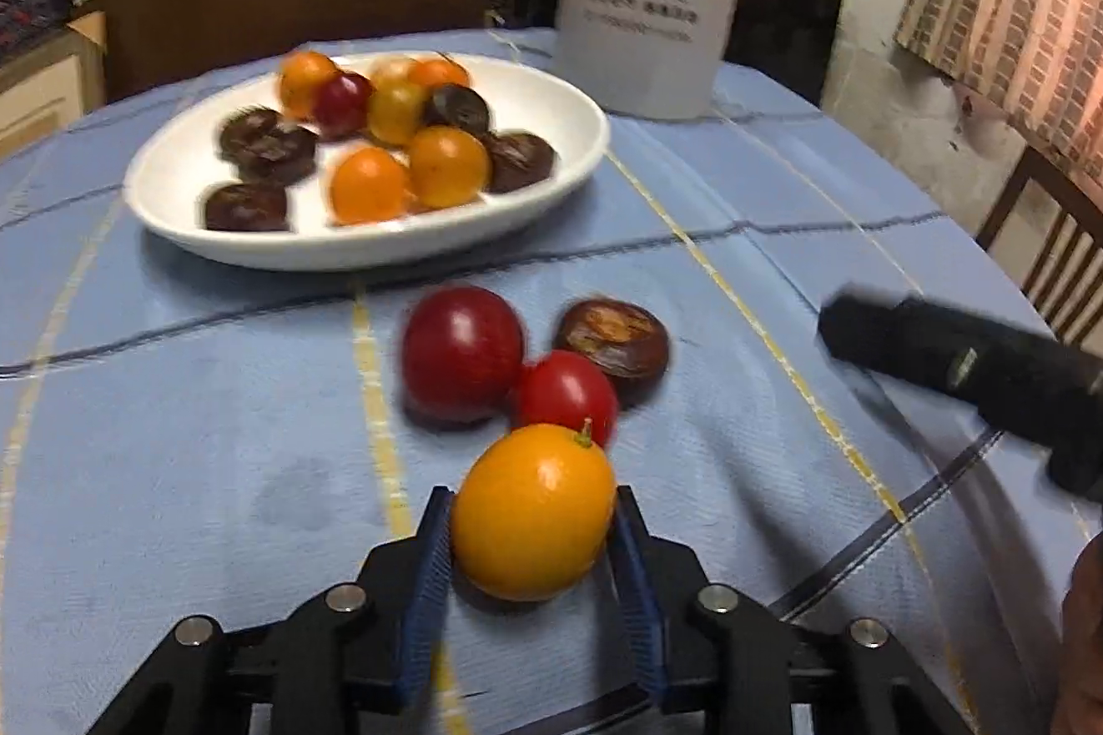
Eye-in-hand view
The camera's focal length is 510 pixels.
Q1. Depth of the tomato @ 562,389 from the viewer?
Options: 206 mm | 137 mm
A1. 137 mm

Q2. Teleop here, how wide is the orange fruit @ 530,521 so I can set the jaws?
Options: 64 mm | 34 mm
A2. 34 mm

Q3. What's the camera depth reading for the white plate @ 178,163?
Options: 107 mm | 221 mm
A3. 221 mm

